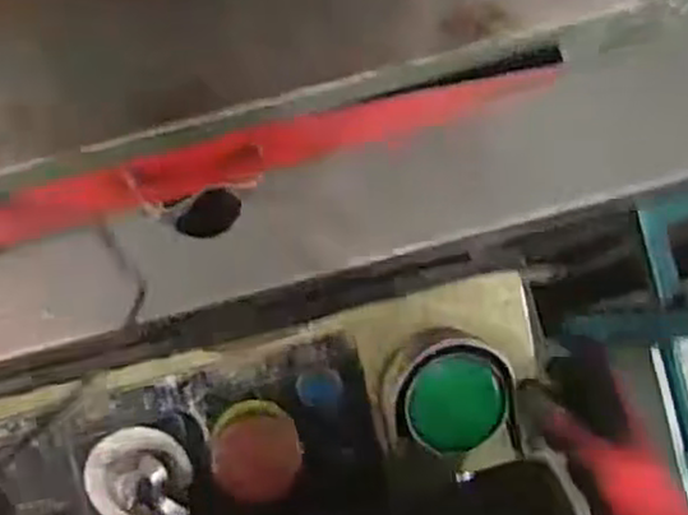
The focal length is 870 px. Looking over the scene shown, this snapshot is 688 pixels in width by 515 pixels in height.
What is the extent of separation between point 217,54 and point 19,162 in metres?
0.111

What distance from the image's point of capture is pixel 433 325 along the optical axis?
58.4cm

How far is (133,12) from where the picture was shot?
0.426 meters

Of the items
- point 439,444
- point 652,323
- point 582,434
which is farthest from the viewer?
point 652,323

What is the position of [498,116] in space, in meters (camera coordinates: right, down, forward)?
(0.110, -0.100, 0.628)

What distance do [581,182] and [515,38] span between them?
253 mm

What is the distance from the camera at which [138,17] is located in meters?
0.428

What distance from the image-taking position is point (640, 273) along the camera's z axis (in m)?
1.038

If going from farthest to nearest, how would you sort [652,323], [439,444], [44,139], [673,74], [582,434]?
[652,323] → [673,74] → [439,444] → [582,434] → [44,139]

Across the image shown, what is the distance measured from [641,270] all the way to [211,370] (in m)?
0.644

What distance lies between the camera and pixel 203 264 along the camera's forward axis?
22.45 inches

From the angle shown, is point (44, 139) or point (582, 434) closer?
point (44, 139)

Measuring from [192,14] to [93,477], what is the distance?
30.6 centimetres

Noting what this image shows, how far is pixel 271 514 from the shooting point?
59.8 centimetres

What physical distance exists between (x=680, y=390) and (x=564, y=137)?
509 mm

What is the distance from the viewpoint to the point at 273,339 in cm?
57.8

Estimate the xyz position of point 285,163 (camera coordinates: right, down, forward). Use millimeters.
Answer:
(-37, -58, 551)

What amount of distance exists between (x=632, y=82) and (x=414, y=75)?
0.880 feet

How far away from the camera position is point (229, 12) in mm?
440

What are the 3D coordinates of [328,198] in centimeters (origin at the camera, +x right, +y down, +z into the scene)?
(-1.0, -3.9, 58.2)

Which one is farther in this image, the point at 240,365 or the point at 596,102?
the point at 596,102

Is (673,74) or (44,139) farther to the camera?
(673,74)

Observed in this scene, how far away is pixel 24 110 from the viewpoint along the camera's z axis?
16.65 inches
